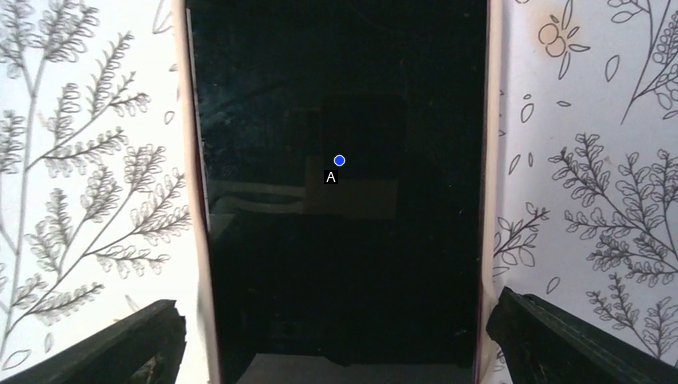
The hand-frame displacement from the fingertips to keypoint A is 0 cm to the left, 4 cm up and 2 cm forward.
